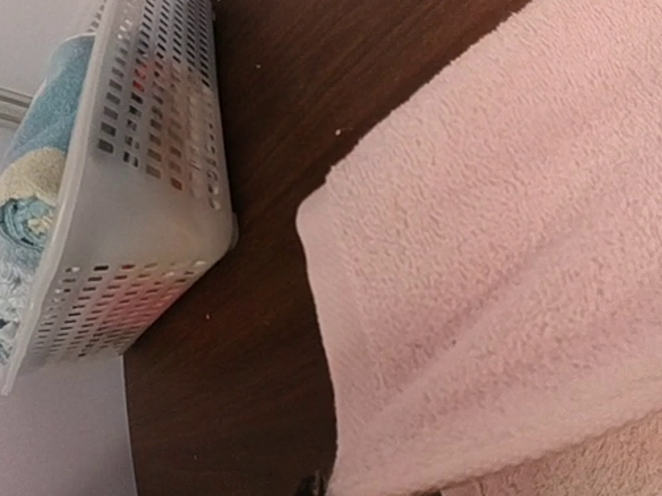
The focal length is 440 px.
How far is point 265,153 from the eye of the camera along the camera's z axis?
0.24 meters

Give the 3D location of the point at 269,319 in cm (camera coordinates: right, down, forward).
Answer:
(-2.9, 3.4, 20.9)

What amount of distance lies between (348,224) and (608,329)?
107 millimetres

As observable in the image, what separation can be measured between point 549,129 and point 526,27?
0.147 ft

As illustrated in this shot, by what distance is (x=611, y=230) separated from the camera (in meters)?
0.10

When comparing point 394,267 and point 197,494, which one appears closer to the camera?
point 394,267

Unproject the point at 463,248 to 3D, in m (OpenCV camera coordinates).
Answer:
(0.042, 0.000, 0.138)

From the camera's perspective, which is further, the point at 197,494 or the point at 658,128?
the point at 197,494

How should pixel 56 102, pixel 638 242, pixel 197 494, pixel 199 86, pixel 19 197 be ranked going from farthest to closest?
pixel 199 86
pixel 197 494
pixel 56 102
pixel 19 197
pixel 638 242

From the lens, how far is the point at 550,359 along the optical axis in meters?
0.11

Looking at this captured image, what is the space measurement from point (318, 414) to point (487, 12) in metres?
0.18

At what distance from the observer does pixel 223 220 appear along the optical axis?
0.23 m

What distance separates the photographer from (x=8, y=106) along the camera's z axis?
41.0 cm

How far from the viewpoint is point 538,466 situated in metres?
0.10

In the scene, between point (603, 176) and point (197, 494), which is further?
point (197, 494)

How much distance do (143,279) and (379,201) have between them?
12.9 centimetres

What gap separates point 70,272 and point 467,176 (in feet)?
0.55

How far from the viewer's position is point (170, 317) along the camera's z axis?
0.941 ft

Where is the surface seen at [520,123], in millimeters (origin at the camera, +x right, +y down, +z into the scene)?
(61, -41, 131)

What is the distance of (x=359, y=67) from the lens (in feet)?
0.66

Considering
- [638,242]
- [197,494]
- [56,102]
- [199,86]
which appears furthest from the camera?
[199,86]

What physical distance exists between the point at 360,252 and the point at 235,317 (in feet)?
0.31

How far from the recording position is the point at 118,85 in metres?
0.19
